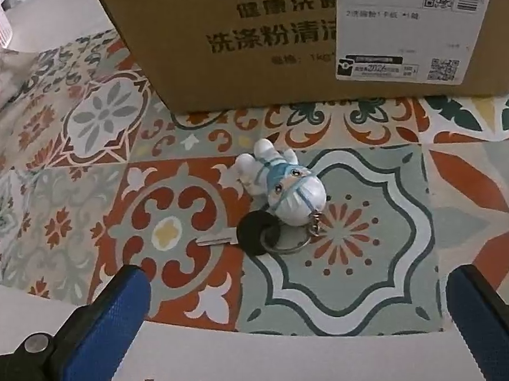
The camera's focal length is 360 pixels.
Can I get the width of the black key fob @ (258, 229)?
approximately 22 mm
